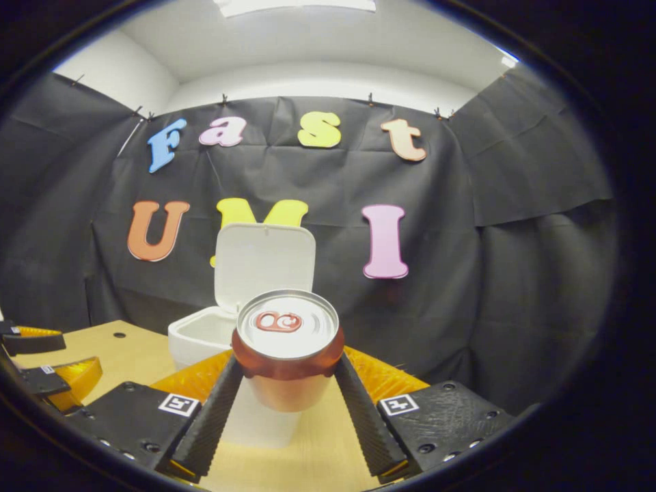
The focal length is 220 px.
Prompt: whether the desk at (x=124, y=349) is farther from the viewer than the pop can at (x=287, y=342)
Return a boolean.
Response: True

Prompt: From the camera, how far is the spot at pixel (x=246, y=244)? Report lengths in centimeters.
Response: Close to 38.3 cm.

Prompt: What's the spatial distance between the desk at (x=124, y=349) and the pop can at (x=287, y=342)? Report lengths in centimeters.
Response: Somewhere around 78.3 cm.

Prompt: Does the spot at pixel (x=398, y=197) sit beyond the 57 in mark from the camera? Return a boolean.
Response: False

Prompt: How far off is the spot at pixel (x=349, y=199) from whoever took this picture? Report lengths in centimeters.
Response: The depth is 80.8 cm.

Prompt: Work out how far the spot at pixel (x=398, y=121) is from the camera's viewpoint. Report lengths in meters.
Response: About 0.858 m.

